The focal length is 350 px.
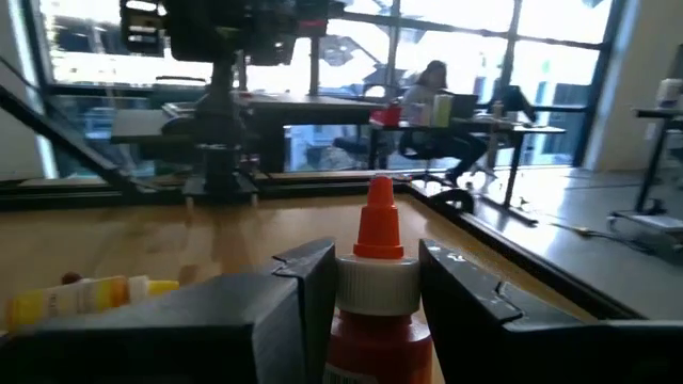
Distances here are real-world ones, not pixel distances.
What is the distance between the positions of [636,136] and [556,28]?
180.5 cm

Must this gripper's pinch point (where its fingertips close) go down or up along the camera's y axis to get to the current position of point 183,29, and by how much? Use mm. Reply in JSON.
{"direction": "up", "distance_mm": 180}

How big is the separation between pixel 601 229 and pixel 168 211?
3.382 meters

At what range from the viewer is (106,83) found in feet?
9.594

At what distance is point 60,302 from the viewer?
0.284 metres

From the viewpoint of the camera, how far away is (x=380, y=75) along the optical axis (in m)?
3.516

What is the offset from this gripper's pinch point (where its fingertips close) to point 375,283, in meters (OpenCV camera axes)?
(-0.003, 0.006, -0.014)

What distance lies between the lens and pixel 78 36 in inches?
109.66

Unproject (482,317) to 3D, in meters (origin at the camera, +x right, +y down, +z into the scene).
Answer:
(0.025, 0.023, 0.063)

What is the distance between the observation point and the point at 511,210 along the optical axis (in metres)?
3.303

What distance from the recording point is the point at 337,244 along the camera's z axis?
19.17 inches

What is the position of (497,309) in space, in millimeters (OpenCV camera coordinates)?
(27, 21, 62)

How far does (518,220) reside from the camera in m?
3.074

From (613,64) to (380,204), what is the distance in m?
5.500

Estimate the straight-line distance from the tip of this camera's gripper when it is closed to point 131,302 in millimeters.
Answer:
297

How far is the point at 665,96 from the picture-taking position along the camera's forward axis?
2.701 m

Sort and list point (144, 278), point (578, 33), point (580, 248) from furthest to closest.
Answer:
point (578, 33)
point (580, 248)
point (144, 278)

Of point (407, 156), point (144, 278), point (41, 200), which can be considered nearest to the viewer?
point (144, 278)

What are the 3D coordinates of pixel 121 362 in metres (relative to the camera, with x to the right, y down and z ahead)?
(-0.024, 0.018, 0.036)

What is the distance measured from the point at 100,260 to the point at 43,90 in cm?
338.0

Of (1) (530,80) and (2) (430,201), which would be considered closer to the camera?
(2) (430,201)

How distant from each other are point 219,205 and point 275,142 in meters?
0.458

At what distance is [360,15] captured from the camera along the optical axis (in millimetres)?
3308

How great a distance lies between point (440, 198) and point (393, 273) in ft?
1.870

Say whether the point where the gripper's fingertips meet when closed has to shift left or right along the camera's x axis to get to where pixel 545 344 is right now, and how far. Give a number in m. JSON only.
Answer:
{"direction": "right", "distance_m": 0.016}

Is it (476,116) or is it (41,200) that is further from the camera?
(476,116)

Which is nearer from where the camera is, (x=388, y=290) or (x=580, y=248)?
(x=388, y=290)
